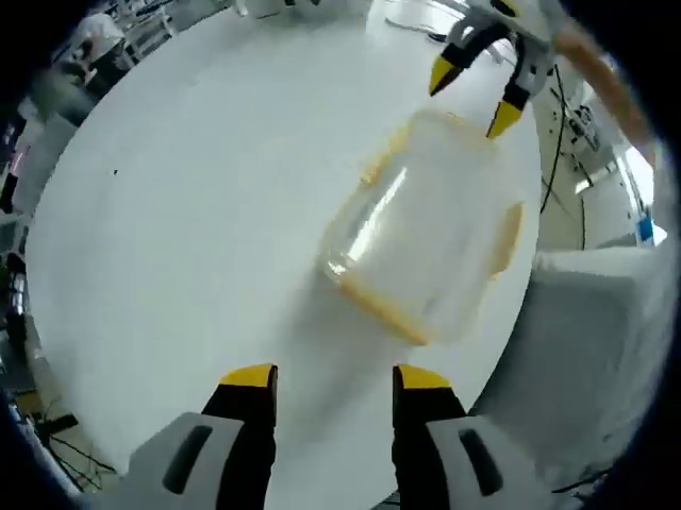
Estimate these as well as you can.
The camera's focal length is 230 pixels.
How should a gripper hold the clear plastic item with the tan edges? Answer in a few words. Gently, by its edge
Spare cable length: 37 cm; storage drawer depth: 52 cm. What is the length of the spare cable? The spare cable is 37 cm long.
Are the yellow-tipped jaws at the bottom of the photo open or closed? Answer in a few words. Open, with a gap between
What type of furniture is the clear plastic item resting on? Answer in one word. Table
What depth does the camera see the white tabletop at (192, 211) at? 20cm
